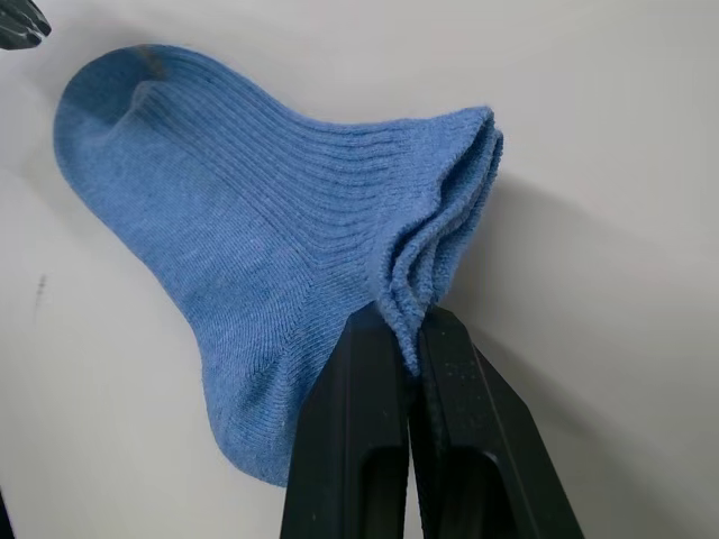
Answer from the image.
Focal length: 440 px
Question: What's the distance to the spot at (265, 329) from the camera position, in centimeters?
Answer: 11 centimeters.

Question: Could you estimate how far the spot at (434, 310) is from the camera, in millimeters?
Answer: 82 millimeters.

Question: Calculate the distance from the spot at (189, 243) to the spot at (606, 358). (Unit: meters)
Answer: 0.12 meters.

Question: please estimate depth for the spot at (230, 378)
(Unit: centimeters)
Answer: 11 centimeters.

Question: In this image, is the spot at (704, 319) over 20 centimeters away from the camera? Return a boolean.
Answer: False

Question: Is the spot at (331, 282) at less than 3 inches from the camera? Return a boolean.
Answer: False

